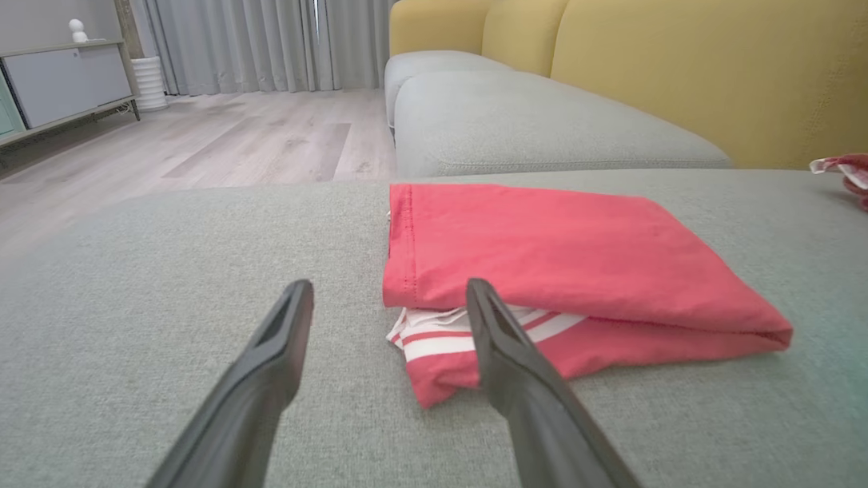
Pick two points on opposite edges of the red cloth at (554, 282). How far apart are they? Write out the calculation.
Physical size ~ 20.2 cm
Edges: (385, 269), (764, 299)
Size in the image = sqrt((764 - 385)**2 + (299 - 269)**2) = 380 px
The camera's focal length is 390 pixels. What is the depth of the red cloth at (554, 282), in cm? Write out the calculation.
Distance = focal length * physical size / size in the image = 390 * 20.2 / 380 = 20.7 cm
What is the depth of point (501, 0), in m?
2.190
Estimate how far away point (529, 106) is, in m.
0.827
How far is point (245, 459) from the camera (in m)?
0.062
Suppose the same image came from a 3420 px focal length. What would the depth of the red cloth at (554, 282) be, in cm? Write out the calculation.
Distance = focal length * physical size / size in the image = 3420 * 20.2 / 380 = 181.8 cm
